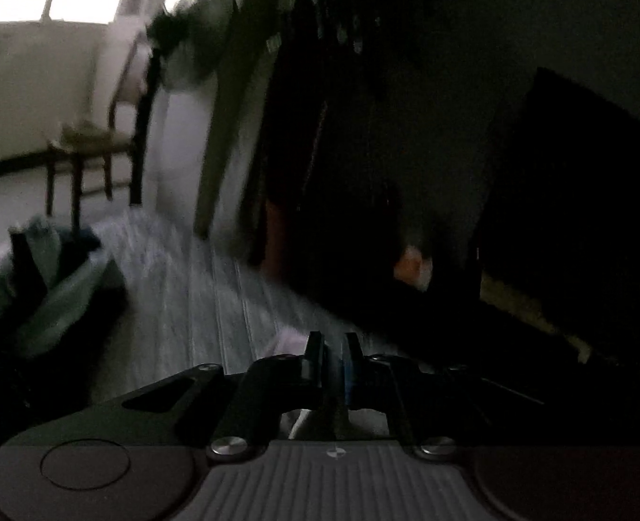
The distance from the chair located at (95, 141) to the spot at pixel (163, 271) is 103.4 cm.
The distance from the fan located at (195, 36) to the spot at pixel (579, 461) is 134.7 cm.
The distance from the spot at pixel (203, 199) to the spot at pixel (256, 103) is 43.8 cm.
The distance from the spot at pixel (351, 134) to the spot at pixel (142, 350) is 94.3 cm.
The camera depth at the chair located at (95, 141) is 127.0 cm.
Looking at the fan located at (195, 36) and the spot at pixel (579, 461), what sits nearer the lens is the spot at pixel (579, 461).
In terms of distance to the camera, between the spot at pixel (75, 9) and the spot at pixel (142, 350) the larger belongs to the spot at pixel (75, 9).
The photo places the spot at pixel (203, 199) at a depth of 139.0 cm.
